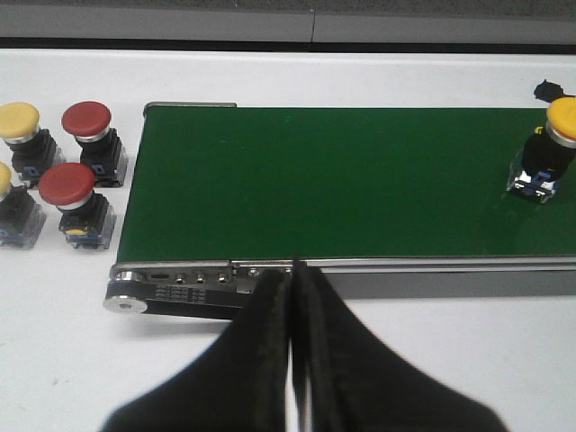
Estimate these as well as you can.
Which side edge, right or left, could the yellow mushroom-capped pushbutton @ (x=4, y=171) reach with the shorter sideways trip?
left
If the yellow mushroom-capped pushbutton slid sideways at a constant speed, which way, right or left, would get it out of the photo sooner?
left
